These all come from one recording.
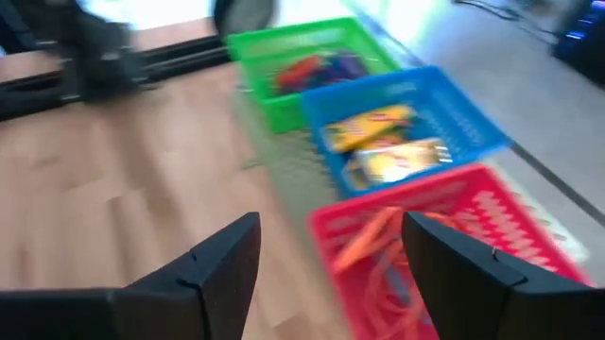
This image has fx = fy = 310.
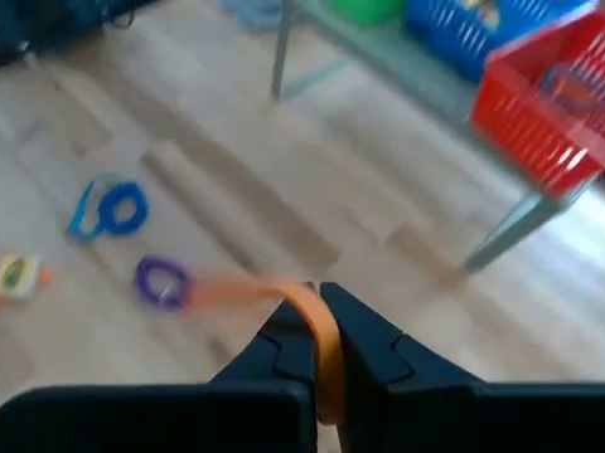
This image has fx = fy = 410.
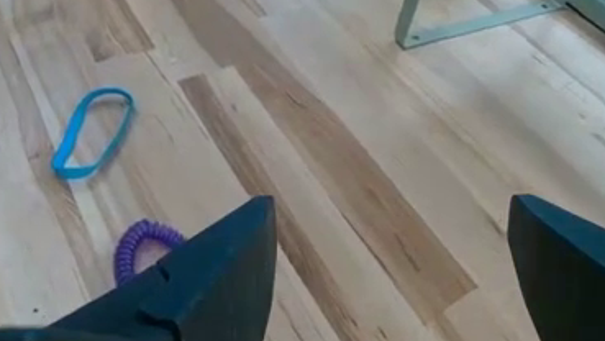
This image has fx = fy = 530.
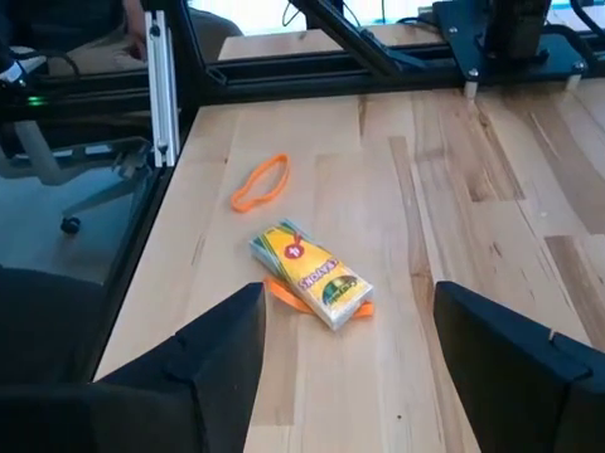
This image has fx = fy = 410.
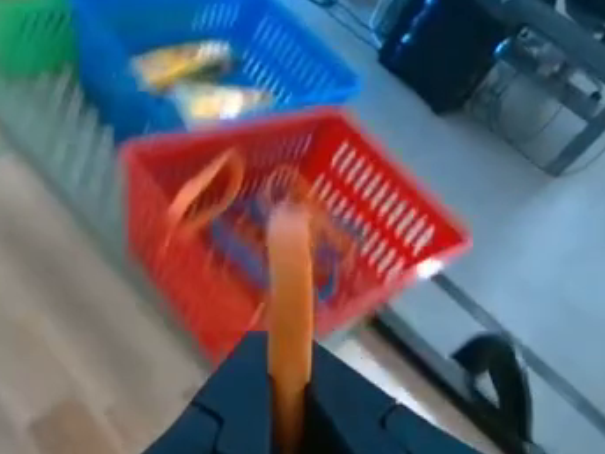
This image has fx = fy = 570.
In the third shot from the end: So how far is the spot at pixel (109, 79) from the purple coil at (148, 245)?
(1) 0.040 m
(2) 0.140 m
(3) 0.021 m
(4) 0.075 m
2
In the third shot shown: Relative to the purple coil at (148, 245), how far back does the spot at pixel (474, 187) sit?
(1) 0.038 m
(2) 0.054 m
2
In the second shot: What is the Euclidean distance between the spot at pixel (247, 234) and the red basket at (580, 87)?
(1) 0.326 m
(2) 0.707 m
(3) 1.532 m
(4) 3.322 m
1
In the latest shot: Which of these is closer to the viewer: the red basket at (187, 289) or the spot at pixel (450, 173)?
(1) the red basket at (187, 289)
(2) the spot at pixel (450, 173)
1
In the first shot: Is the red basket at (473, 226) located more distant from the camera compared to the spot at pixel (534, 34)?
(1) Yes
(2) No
2
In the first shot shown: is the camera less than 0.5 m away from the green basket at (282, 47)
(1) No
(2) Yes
2
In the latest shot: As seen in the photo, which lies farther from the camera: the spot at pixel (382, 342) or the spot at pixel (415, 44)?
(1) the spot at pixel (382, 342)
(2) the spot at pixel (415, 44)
2
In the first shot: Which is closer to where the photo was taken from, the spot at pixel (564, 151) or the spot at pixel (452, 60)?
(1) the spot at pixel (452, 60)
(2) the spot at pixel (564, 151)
2
